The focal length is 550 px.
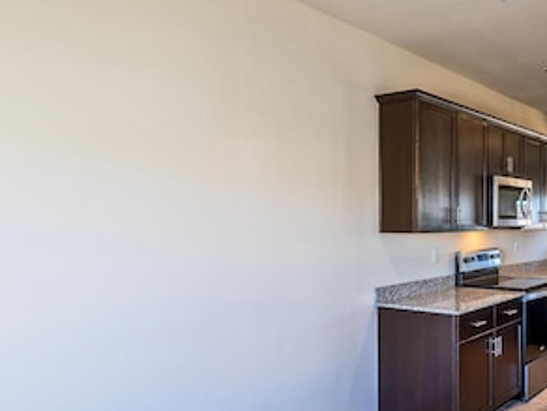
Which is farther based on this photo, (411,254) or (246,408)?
(411,254)

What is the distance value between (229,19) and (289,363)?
1.91 metres

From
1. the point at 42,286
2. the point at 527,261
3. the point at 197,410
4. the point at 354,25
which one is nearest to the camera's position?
the point at 42,286

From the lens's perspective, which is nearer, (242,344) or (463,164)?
(242,344)

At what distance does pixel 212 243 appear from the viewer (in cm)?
293

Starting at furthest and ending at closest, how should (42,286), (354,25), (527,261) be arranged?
(527,261) → (354,25) → (42,286)

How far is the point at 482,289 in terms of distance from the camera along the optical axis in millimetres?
4243

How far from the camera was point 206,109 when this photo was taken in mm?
2962

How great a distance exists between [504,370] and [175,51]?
3.11 metres

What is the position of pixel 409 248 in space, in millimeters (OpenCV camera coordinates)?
(1047, 331, 4106)

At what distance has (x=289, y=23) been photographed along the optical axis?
338 centimetres

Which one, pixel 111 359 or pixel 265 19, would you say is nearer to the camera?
pixel 111 359

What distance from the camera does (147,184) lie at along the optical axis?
8.90 ft

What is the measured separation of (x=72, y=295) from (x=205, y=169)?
86 centimetres

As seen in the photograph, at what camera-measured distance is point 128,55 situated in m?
2.70

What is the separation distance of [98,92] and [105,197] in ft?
1.45

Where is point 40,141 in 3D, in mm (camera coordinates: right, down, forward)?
(-862, -232, 2433)

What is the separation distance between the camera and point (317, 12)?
354cm

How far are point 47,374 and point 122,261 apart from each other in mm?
532

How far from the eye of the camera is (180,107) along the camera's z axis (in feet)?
9.40

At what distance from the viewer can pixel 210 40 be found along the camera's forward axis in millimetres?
3017

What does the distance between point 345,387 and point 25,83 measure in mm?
2438

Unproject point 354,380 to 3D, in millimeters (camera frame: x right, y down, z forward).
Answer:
(554, 1183, 3625)
